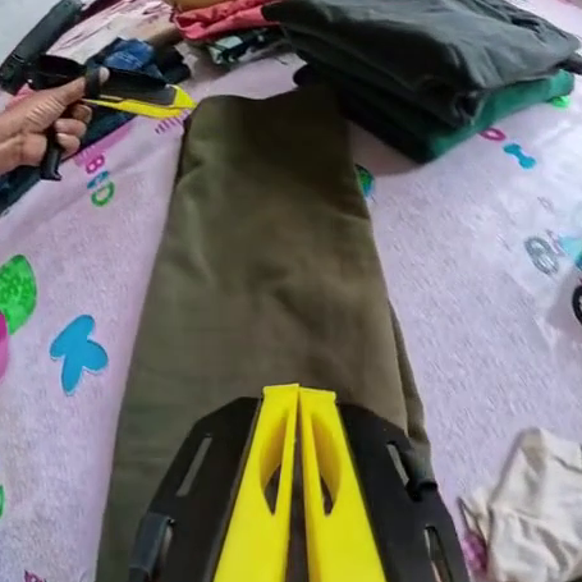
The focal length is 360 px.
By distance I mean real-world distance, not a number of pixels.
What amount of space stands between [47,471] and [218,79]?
814mm

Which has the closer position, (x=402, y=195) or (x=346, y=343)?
(x=346, y=343)

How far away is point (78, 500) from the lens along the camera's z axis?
34.6cm

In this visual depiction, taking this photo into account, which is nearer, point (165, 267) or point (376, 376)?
point (376, 376)

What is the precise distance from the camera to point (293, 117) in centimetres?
55.7

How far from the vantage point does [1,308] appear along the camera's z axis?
532 millimetres

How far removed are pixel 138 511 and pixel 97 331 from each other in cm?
26.0

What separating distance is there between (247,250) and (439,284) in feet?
0.768

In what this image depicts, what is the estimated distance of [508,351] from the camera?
36.0cm

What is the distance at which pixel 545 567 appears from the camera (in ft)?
0.743

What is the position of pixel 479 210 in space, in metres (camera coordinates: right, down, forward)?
(0.256, -0.123, 0.463)

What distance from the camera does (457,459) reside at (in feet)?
1.024

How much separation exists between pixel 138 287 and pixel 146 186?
20.7 cm

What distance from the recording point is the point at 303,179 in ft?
1.594

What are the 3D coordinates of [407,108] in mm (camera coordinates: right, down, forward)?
(163, -273, 488)

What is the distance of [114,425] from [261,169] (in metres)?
0.394

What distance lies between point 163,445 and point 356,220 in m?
0.338

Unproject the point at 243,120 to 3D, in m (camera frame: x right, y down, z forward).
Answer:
(-0.075, -0.281, 0.569)

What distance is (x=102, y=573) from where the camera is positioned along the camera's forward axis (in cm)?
27.4

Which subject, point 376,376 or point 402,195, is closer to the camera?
point 376,376

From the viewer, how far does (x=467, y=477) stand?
11.85 inches
